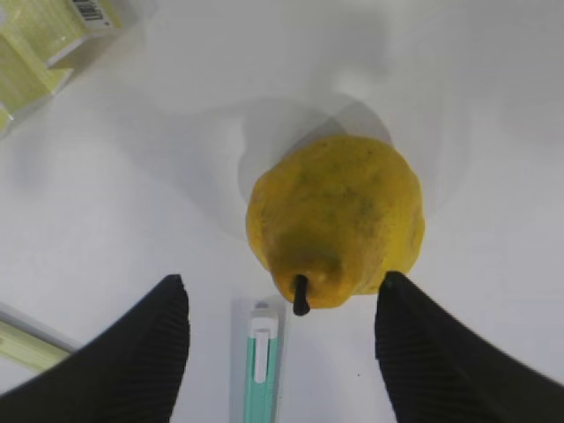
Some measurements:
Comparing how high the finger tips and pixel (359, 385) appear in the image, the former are higher.
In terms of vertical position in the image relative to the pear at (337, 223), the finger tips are further down.
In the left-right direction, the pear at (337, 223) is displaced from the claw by 0.020 meters to the right.
